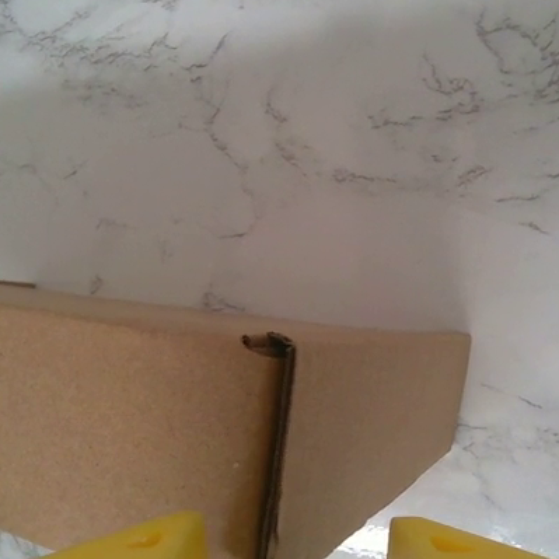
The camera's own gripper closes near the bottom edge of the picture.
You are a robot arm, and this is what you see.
Operator: From fingertips to the cardboard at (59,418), what's the distance (millimetres)? Roughly is fine. Digits only.
Robot: 58
